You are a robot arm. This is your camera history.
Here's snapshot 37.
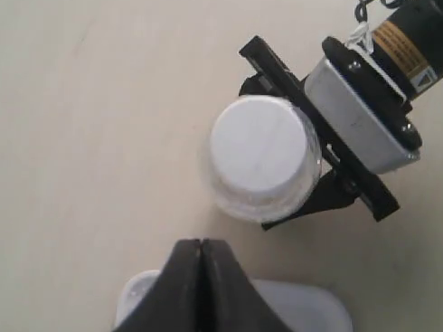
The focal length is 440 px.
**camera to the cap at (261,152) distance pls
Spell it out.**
Nineteen centimetres

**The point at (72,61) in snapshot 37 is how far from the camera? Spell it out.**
Fifty centimetres

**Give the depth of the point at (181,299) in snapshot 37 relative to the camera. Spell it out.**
Nine centimetres

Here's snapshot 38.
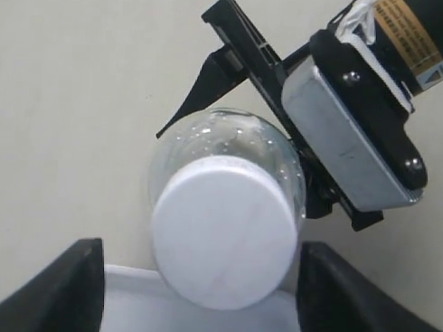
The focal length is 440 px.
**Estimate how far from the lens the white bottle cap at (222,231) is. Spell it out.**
Thirteen centimetres

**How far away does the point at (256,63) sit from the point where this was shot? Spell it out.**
Twenty-seven centimetres

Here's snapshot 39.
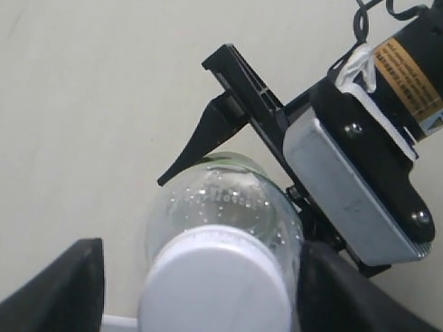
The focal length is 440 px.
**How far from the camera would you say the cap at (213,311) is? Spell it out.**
Twelve centimetres

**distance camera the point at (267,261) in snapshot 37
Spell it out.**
Forty centimetres

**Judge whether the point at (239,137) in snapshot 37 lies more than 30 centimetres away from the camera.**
No

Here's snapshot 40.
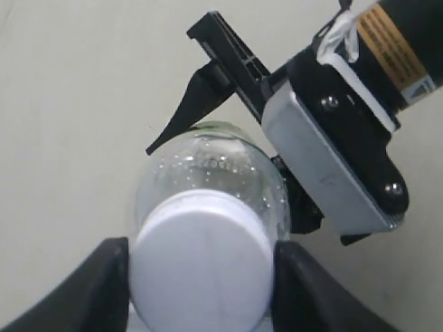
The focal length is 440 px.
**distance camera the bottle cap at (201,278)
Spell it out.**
Ten centimetres

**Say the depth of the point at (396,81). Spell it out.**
Twenty-four centimetres

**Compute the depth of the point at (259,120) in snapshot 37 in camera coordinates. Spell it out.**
Nineteen centimetres

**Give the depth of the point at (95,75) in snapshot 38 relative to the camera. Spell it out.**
Thirty-eight centimetres

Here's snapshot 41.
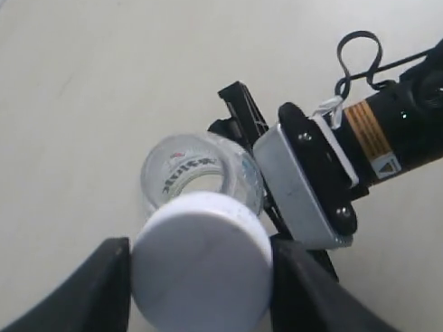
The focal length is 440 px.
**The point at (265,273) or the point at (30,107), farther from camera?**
The point at (30,107)

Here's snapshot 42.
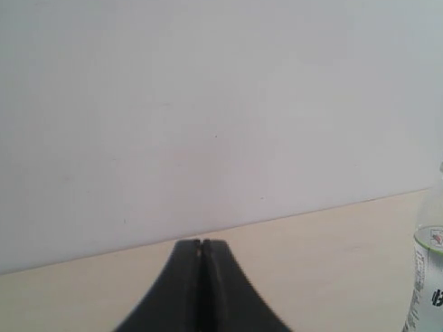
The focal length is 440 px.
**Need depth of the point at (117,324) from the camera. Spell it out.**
Fifty-two centimetres

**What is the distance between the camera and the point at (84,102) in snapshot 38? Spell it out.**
Thirty-eight centimetres

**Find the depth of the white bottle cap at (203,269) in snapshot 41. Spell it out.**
Ten centimetres

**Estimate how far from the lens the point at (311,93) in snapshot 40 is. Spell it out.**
Nineteen centimetres

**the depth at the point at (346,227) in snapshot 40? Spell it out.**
Twenty centimetres

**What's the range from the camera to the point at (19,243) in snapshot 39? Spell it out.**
Thirty-seven centimetres

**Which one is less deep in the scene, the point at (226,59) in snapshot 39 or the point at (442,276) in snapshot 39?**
The point at (226,59) in snapshot 39

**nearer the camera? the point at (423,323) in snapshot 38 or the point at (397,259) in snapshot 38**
The point at (423,323) in snapshot 38

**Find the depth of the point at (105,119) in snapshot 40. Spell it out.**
Thirty-seven centimetres

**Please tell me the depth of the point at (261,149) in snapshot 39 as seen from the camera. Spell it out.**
Thirty-six centimetres

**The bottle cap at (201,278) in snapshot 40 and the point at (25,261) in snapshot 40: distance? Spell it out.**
Thirty-one centimetres

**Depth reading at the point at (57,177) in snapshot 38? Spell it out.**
Thirty-seven centimetres

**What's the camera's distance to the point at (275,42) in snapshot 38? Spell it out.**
Thirty-seven centimetres

